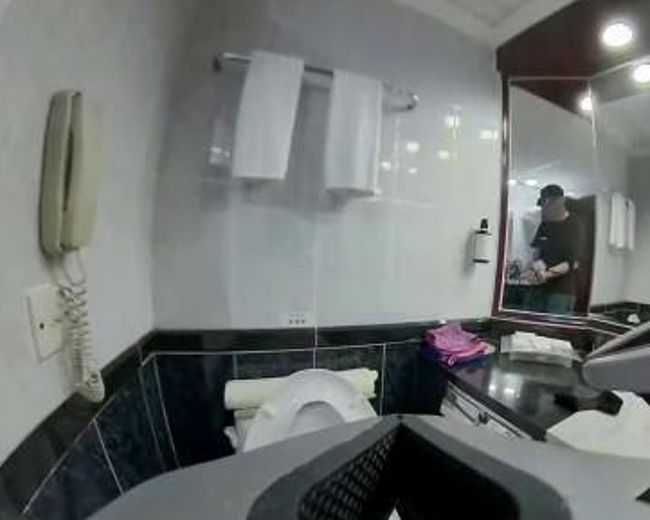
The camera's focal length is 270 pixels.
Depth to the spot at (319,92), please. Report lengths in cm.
78.1 cm
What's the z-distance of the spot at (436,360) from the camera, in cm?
76.8 cm
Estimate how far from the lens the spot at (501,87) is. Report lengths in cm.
91.0 cm
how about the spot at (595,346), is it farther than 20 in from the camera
yes
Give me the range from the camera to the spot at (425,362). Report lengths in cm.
82.6 cm
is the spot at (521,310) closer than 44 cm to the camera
no
